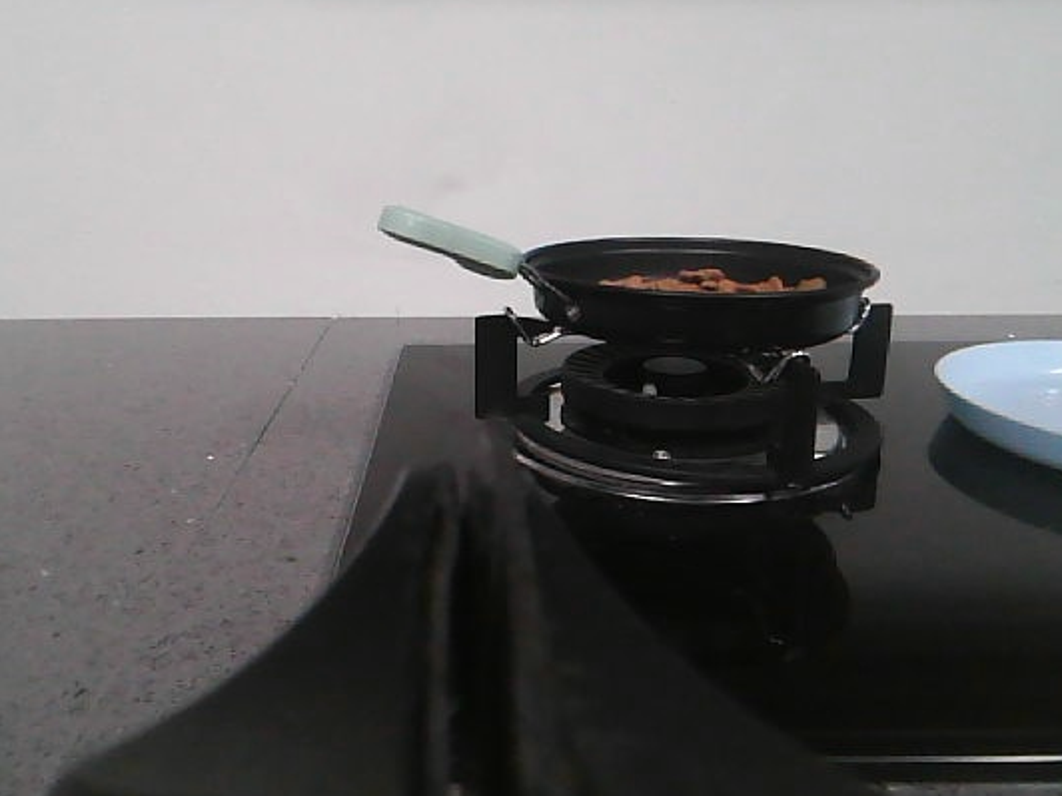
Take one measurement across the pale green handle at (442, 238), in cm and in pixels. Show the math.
True size: about 6.3 cm
Edge pixels: (380, 213), (519, 269)
Size in pixels = sqrt((519 - 380)^2 + (269 - 213)^2) = 150 px
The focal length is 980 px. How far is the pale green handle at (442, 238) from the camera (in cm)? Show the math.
Depth = focal length * true size / size in pixels = 980 * 6.3 / 150 = 41.2 cm
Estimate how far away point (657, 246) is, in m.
0.548
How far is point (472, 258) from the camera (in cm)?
39.9
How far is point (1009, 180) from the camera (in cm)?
72.8
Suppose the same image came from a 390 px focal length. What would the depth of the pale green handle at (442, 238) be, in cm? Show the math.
Depth = focal length * true size / size in pixels = 390 * 6.3 / 150 = 16.4 cm
